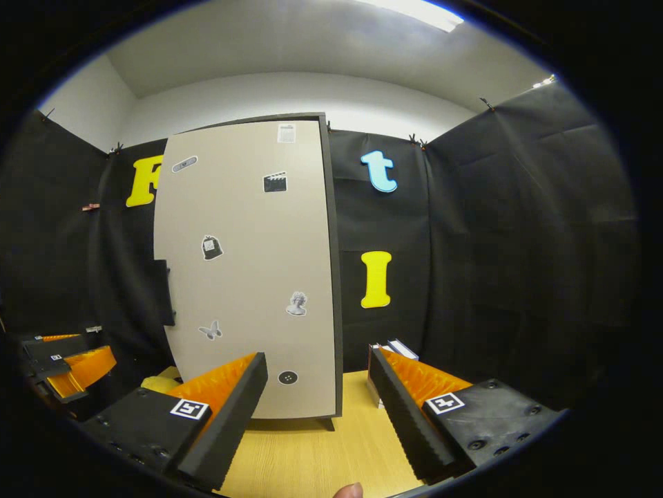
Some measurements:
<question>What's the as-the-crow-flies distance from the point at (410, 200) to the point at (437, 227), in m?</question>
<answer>0.232 meters</answer>
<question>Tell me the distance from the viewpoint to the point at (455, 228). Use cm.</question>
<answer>101.5 centimeters</answer>
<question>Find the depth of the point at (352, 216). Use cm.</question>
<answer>112.3 centimeters</answer>
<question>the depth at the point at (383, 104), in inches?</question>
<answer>51.1 inches</answer>
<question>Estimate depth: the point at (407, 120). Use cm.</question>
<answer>131.4 centimeters</answer>
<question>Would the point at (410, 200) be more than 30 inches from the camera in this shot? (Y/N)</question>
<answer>Y</answer>
